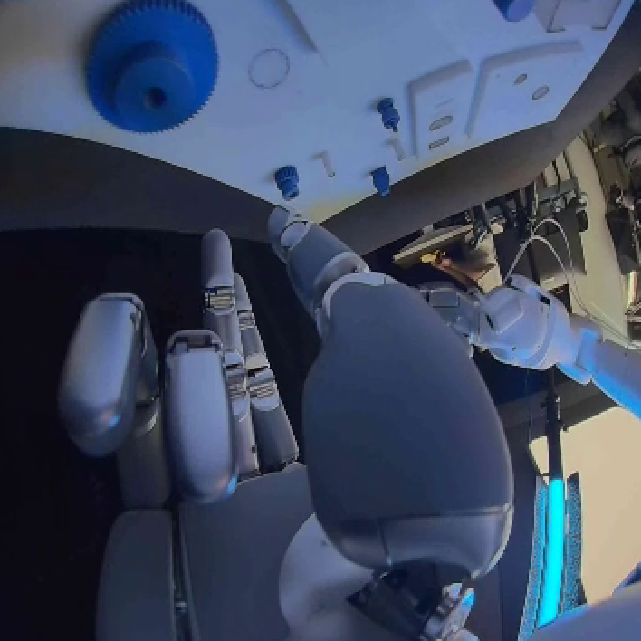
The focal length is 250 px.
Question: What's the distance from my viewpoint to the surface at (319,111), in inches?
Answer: The depth is 6.0 in.

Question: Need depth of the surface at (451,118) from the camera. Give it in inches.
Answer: 7.2 in or so.

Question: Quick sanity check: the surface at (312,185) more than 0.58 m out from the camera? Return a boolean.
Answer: False

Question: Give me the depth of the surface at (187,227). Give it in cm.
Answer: The camera is 23.1 cm from the surface at (187,227).

